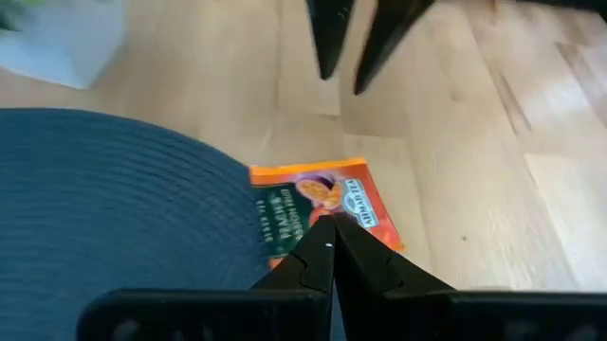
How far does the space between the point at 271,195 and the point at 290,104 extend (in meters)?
0.073

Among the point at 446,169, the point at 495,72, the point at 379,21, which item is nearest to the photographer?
the point at 379,21

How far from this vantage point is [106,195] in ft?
0.540

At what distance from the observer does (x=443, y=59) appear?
270 millimetres

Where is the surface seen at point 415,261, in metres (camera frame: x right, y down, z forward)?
(0.063, 0.051, 0.176)

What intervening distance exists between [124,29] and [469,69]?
28.0 cm

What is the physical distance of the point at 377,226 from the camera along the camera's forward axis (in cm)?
17.9

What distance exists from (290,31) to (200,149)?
5.26 inches

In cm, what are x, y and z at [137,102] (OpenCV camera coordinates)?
(-11.0, -4.6, 19.8)

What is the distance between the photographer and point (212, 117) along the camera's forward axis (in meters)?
0.201

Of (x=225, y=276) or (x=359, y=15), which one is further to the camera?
(x=359, y=15)

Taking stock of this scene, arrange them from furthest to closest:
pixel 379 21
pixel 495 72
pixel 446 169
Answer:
pixel 495 72 → pixel 446 169 → pixel 379 21

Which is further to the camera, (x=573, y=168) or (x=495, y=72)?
(x=495, y=72)

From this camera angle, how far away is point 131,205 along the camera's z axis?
0.164m

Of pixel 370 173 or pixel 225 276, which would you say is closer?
pixel 225 276

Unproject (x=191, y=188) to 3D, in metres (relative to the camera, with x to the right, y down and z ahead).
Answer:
(-0.065, 0.009, 0.174)

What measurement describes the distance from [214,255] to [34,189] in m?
0.101

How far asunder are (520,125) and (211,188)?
24.1 cm

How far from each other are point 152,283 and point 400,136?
177 mm

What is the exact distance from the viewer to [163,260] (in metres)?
0.154

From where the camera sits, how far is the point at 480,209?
0.200 meters

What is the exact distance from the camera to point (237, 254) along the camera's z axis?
161 millimetres

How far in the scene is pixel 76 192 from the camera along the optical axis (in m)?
0.163
